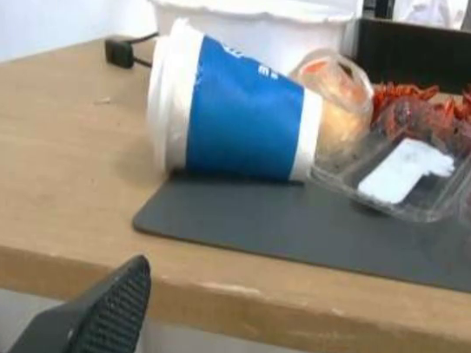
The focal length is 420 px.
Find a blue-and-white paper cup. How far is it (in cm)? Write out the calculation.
Pixel: (227, 114)
Edge pixels: (149, 93), (322, 108)
Size in pixels = √((322 − 149)² + (108 − 93)²) = 174 px
Physical size ≈ 12.1 cm
Distance = focal length × physical size ÷ size in pixels = 420 × 12.1 ÷ 174 = 29.2 cm
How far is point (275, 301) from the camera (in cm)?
20.9
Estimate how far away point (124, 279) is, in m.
0.100
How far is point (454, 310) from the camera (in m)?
0.216
